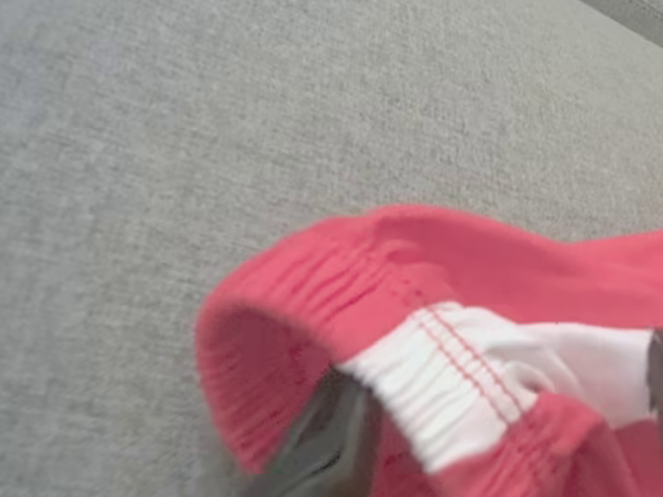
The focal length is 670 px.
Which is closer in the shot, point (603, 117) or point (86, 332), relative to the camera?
point (86, 332)

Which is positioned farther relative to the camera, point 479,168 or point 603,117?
point 603,117

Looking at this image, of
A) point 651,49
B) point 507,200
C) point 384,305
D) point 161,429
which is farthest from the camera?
point 651,49

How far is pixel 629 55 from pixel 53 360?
27.2cm

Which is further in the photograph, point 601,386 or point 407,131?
point 407,131

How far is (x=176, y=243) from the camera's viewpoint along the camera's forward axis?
0.14m

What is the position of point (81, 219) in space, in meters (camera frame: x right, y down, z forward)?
(-0.045, -0.005, 0.139)

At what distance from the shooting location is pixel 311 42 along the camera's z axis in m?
0.20

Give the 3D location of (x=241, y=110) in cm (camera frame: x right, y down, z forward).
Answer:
(-2.0, -3.2, 17.0)

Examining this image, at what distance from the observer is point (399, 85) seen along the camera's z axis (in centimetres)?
19.8

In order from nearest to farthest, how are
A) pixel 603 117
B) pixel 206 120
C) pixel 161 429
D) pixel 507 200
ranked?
pixel 161 429, pixel 206 120, pixel 507 200, pixel 603 117

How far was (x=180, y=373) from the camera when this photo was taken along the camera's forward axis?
12.7cm

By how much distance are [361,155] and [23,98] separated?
71 mm

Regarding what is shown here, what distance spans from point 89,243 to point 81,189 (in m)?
0.01

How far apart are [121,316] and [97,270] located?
1.0cm

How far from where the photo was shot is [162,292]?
13.5 centimetres

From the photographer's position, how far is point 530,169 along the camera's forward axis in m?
0.20

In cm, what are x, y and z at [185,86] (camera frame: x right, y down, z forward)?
(-3.2, -3.7, 16.9)

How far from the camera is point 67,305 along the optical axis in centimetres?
12.8

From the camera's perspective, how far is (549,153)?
0.677 ft

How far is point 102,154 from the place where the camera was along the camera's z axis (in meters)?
0.15
